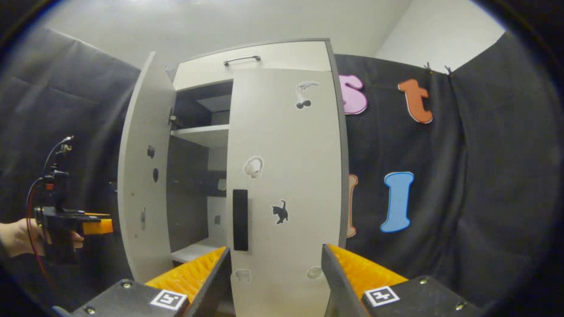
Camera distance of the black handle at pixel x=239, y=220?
0.372 metres.
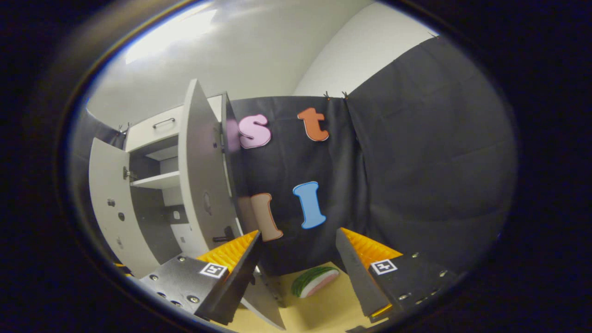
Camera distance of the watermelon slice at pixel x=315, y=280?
0.536 metres.
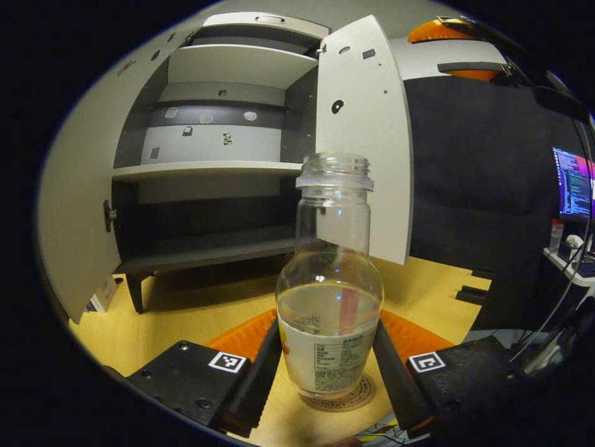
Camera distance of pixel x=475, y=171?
0.770 metres.
